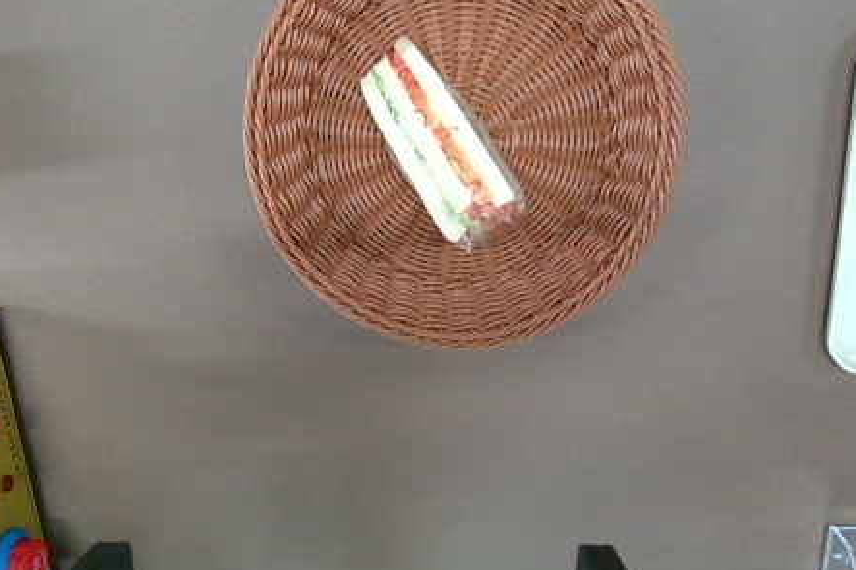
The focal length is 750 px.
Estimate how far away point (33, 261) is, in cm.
59.7
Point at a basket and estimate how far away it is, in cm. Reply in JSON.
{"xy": [586, 238], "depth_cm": 54.7}
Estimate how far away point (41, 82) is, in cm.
55.0
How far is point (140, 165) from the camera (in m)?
0.57
